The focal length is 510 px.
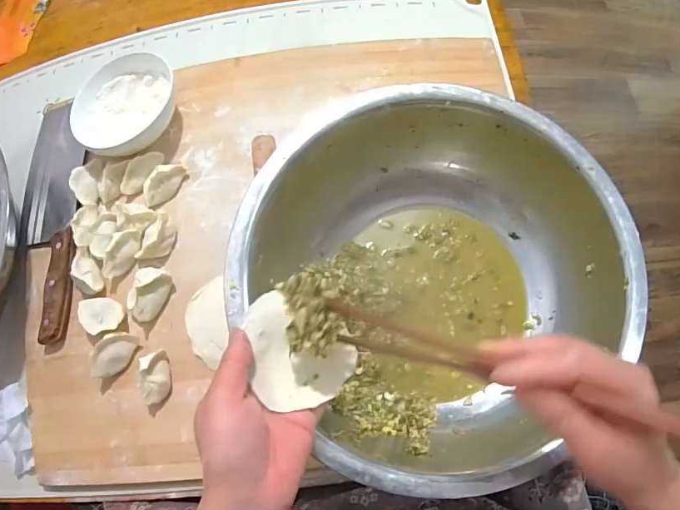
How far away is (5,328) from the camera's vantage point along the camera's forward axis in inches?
21.34

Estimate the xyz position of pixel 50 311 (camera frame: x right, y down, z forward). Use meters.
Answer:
(-0.318, 0.047, 0.493)

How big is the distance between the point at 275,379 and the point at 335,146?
0.704ft

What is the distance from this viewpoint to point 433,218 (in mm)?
523

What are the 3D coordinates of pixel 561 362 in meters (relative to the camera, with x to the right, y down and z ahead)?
(0.105, 0.050, 0.225)

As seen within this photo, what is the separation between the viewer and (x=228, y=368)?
0.987 ft

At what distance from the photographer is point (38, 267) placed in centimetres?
53.8

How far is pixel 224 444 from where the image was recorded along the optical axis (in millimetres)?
268

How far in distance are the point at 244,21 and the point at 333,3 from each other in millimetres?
122

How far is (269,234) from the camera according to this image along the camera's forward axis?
0.429 metres

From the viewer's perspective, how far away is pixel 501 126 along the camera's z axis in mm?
447

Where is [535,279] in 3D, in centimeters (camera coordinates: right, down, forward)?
(19.5, 2.2, 48.9)

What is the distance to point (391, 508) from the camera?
434 mm

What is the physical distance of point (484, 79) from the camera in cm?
58.2
